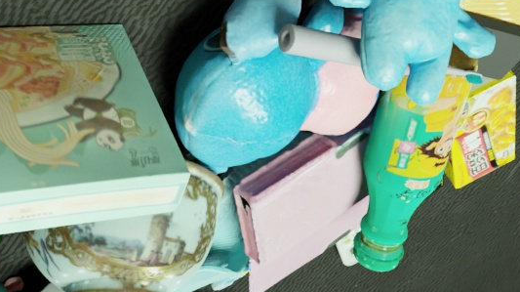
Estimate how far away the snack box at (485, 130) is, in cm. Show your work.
Edges: (509, 73), (481, 177)
Physical size ≈ 11.1 cm
Size in pixels = sqrt((509 - 481)^2 + (177 - 73)^2) = 108 px
Focal length ≈ 900 px
Depth = focal length * physical size / size in pixels = 900 * 11.1 / 108 = 92.5 cm
